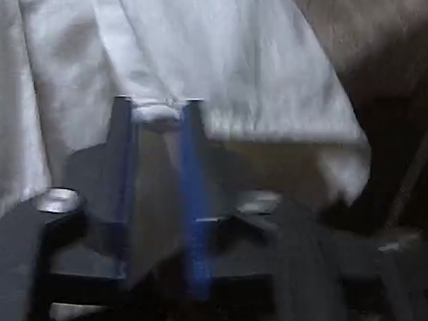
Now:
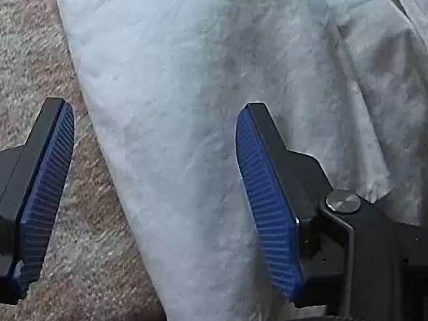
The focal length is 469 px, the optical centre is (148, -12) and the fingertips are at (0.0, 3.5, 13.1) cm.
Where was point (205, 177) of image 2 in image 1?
out of view
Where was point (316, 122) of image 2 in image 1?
out of view
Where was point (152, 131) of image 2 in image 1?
out of view
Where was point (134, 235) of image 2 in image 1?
out of view
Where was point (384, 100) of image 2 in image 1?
[65, 93]
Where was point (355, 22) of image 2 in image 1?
[44, 0]
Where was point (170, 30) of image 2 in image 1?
out of view
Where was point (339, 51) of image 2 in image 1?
[13, 30]
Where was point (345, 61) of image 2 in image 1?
[19, 43]
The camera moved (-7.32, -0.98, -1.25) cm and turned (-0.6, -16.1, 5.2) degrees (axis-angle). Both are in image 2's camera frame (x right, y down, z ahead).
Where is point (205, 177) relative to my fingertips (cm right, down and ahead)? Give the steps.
In image 1: out of view, so can't triangulate
Depth ≈ 12.0 cm
Right of the camera ≈ 1.6 cm
Down from the camera ≈ 5.1 cm
Offset = (right, down, depth) − fingertips = (1.6, 5.1, 12.0) − (0.0, 3.5, 13.1) = (1.6, 1.6, -1.1) cm
Between the fingers? maybe
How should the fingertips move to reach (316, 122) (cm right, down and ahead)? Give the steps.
In image 1: out of view, so can't triangulate
Depth ≈ 14.8 cm
Right of the camera ≈ 5.7 cm
Down from the camera ≈ 4.6 cm
Offset = (right, down, depth) − fingertips = (5.7, 4.6, 14.8) − (0.0, 3.5, 13.1) = (5.7, 1.1, 1.7) cm
Between the fingers? no
